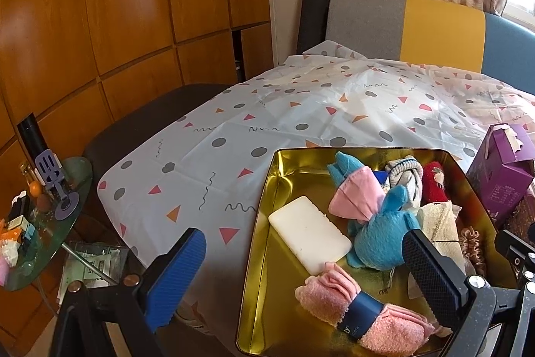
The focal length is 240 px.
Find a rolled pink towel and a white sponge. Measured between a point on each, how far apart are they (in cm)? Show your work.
Rolled pink towel: pixel (344, 307), depth ≈ 17.2 cm
White sponge: pixel (309, 234), depth ≈ 26.6 cm
Difference in the image plane ≈ 4.8 cm
Depth difference = 26.6 − 17.2 = 9.4 cm
Straight-line distance = √(difference in the image plane² + depth difference²) = √(4.8² + 9.4²) = 10.6 cm
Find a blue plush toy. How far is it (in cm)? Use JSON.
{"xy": [382, 230], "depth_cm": 21.7}
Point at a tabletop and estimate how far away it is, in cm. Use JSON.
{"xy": [267, 107], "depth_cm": 57.4}
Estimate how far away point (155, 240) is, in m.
0.277
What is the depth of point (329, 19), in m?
1.021
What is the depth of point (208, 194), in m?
0.351
